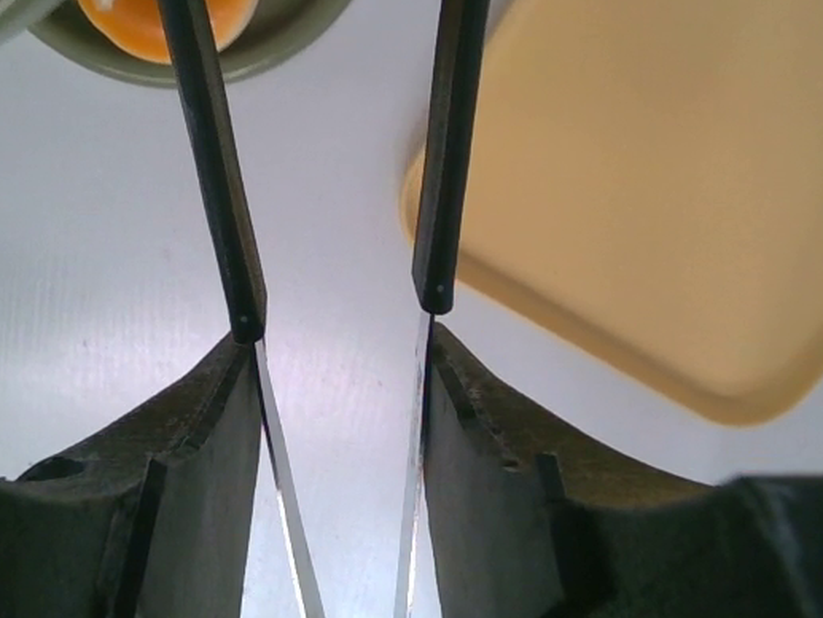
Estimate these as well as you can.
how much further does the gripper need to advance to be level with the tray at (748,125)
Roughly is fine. It's 15cm.
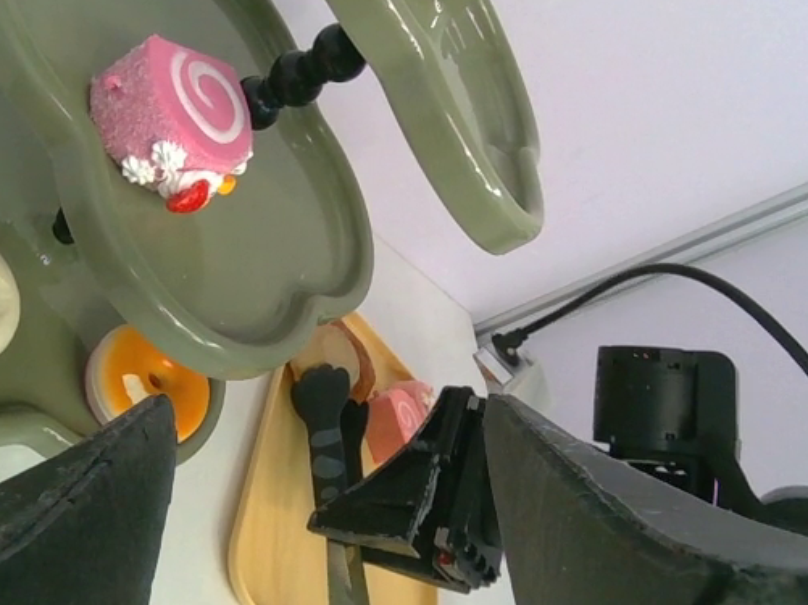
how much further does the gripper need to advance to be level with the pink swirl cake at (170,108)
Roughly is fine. It's 13cm.
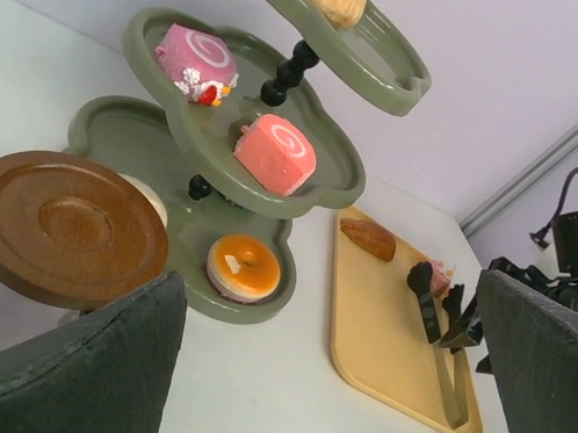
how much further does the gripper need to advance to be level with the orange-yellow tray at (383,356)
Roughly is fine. It's 16cm.
